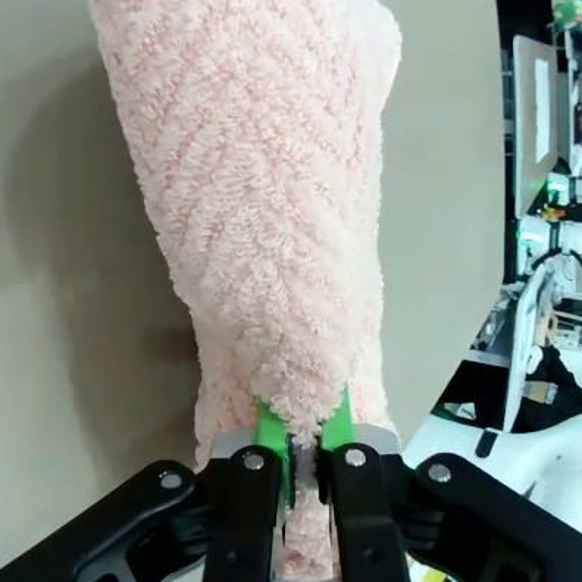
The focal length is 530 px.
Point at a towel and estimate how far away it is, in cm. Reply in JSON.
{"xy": [252, 56], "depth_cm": 11.4}
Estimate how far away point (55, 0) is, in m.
0.165
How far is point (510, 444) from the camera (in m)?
0.787
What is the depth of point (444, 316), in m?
0.611
